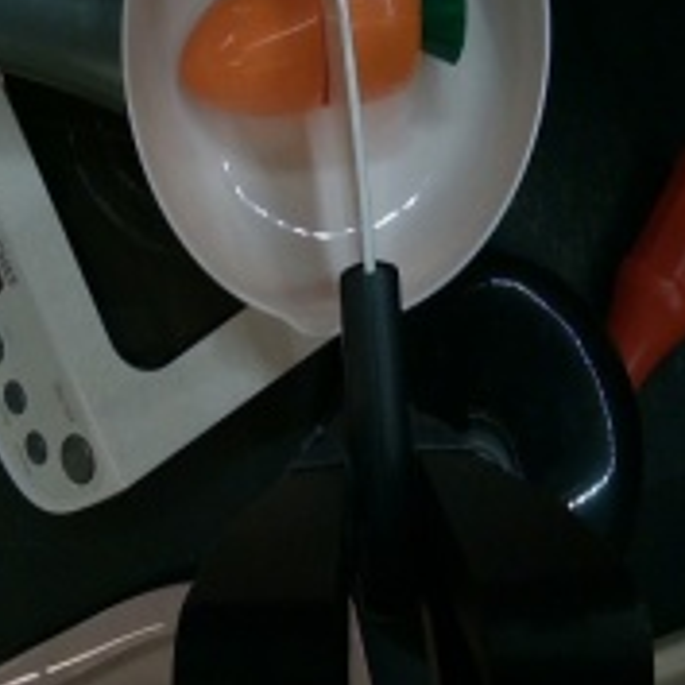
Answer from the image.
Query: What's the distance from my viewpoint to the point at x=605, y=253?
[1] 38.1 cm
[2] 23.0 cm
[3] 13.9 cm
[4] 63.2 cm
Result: 2
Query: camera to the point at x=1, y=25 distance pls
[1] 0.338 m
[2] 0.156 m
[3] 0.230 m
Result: 2
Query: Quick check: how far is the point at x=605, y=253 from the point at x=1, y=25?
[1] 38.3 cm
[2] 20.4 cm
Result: 2
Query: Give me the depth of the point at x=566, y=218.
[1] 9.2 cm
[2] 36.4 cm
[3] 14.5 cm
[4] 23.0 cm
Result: 4
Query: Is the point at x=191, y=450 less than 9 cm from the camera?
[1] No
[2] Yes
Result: 1
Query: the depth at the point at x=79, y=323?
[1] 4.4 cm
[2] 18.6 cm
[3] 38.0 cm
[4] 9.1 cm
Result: 2
